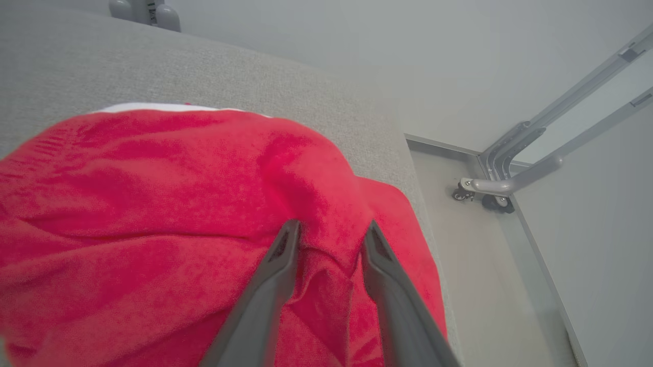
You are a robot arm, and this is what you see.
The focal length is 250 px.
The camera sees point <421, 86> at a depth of 60.7 cm.
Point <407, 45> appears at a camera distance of 52.2 cm.
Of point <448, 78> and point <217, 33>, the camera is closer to point <217, 33>.
